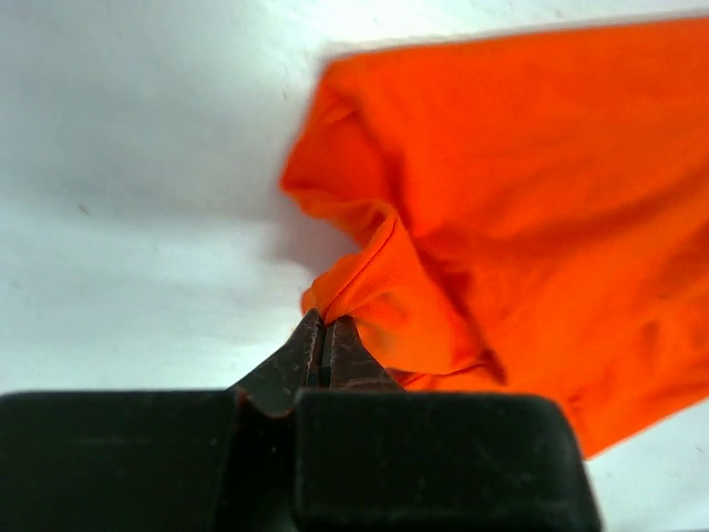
Quick one: depth of pixel (630, 74)?
(a) 7.4 inches
(b) 11.2 inches
(c) 4.9 inches
-> a
Quick one: depth of pixel (532, 57)?
(a) 18.7 inches
(b) 30.9 inches
(c) 11.3 inches
(d) 6.9 inches
-> d
Quick one: depth of pixel (464, 143)?
(a) 4.8 inches
(b) 7.3 inches
-> b
Quick one: depth of pixel (517, 310)?
(a) 2.1 inches
(b) 1.0 inches
(c) 8.8 inches
(d) 4.3 inches
-> c
Quick one: depth of pixel (44, 174)?
(a) 6.1 inches
(b) 3.8 inches
-> a
Quick one: depth of pixel (522, 364)?
(a) 9.7 inches
(b) 6.0 inches
(c) 3.8 inches
(d) 2.4 inches
-> a
